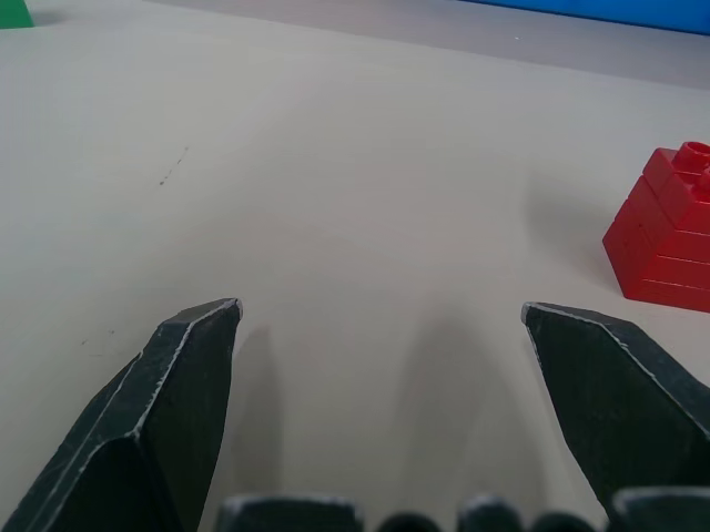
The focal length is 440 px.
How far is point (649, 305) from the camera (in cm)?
14.0
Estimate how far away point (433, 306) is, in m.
0.130
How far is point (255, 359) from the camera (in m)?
0.113
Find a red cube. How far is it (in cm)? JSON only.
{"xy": [667, 243], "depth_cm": 12.6}
